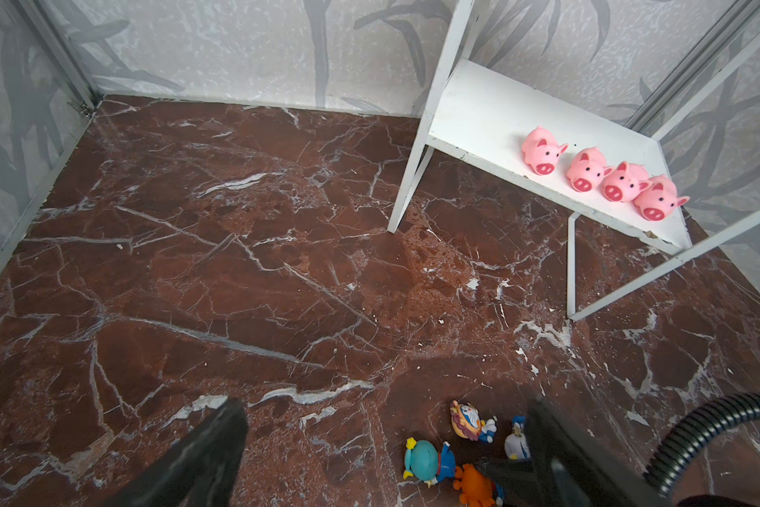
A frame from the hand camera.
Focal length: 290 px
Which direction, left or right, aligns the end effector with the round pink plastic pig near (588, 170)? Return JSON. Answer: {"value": "right"}
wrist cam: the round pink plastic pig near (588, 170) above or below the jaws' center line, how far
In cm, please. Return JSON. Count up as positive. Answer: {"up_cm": 3}
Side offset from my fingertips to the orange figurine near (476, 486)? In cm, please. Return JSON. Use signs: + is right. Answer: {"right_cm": 9}
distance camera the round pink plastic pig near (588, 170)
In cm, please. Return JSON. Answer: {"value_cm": 28}
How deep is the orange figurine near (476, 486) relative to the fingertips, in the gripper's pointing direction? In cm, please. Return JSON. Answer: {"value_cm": 8}
